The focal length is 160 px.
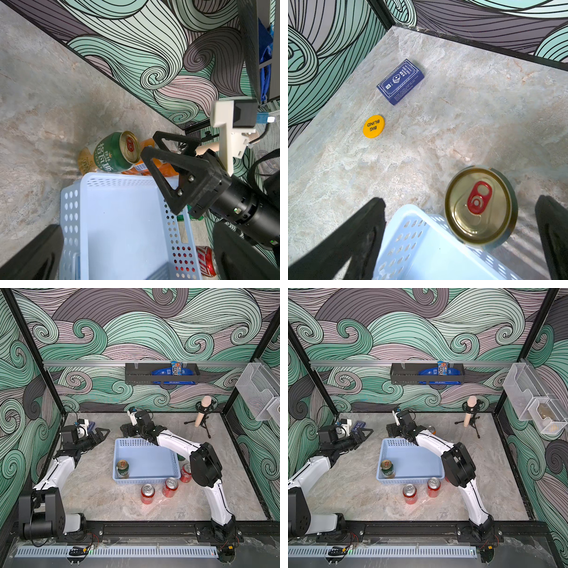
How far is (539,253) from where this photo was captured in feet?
0.558

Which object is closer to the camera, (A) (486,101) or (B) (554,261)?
(B) (554,261)

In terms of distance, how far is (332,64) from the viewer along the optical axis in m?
0.497

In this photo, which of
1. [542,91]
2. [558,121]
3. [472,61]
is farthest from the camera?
[472,61]

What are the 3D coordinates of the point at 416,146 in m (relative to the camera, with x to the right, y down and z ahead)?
(-0.019, 0.012, 0.306)

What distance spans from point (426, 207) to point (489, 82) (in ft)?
0.814

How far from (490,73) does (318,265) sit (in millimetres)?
345

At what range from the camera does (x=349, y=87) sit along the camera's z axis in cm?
48.5

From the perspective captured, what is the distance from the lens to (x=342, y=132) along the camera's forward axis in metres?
0.406

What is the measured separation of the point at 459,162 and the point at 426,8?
354mm

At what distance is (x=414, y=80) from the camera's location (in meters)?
0.373

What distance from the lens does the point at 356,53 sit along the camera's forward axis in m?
0.520

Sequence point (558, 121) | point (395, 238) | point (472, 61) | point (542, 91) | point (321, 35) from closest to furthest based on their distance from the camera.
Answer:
point (395, 238), point (558, 121), point (542, 91), point (472, 61), point (321, 35)

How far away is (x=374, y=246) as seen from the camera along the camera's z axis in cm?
9.7

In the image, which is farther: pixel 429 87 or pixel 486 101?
pixel 429 87

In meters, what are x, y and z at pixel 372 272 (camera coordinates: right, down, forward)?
(-0.029, 0.068, 0.095)

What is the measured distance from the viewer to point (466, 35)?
358 mm

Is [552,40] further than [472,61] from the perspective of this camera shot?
No

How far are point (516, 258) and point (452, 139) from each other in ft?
0.597

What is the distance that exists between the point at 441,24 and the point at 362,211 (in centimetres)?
42.7

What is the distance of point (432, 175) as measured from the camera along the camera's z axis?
26.9 cm

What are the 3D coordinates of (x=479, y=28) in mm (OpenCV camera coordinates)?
(110, -221, 319)

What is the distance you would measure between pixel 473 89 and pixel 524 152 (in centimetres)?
15.4
